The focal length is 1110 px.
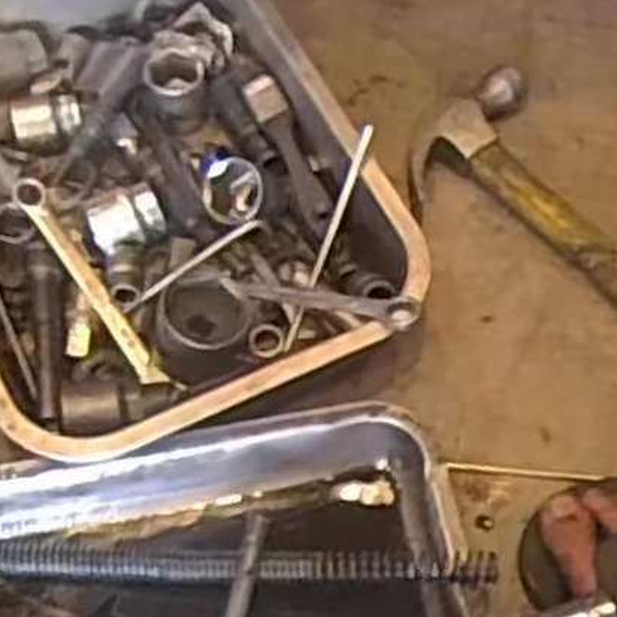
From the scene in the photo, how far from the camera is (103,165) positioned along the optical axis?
0.778 metres

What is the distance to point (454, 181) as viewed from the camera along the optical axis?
783 mm

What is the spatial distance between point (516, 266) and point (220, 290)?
20.3cm

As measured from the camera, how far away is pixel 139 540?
631mm

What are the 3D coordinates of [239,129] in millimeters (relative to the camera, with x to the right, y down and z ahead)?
(-45, -120, 788)

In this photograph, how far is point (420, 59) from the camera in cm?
85.7

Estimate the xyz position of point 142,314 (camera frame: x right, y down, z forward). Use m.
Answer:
(-0.101, 0.005, 0.708)

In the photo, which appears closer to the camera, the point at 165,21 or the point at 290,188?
the point at 290,188

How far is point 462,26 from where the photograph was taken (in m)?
0.879

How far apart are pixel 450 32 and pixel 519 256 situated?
8.46 inches

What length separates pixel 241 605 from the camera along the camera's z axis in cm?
59.2

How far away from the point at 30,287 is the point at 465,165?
0.299 m

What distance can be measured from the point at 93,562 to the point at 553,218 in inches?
14.48

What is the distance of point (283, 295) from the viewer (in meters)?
0.675

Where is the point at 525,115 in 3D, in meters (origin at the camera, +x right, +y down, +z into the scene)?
(0.158, -0.138, 0.815)

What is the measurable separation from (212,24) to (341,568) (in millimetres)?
430

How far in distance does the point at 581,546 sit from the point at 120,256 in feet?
1.098

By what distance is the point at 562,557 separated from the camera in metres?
0.598

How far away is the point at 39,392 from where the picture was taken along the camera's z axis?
26.51 inches
